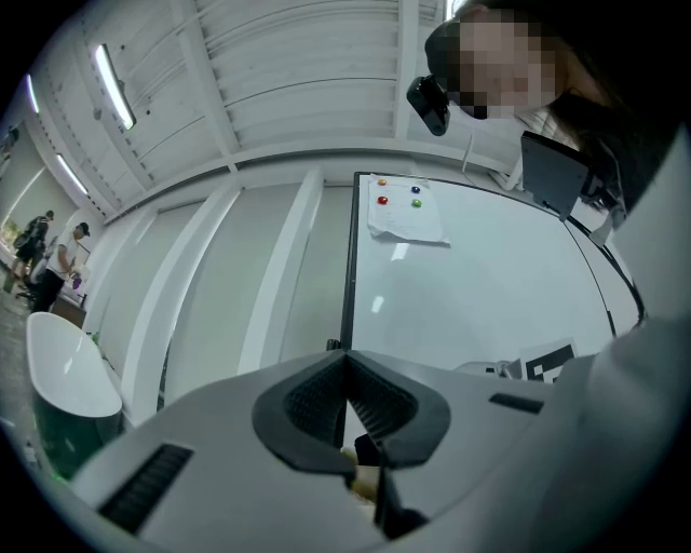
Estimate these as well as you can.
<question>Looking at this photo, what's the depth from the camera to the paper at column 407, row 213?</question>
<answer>Roughly 43.0 cm from the viewpoint.</answer>
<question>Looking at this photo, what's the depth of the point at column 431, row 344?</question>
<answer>Roughly 25.9 cm from the viewpoint.</answer>
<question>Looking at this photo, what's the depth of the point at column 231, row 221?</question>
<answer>Roughly 125.4 cm from the viewpoint.</answer>
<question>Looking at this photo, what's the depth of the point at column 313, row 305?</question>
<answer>Roughly 83.4 cm from the viewpoint.</answer>
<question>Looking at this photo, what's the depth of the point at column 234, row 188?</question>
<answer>Roughly 139.7 cm from the viewpoint.</answer>
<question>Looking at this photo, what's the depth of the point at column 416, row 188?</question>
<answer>Roughly 48.6 cm from the viewpoint.</answer>
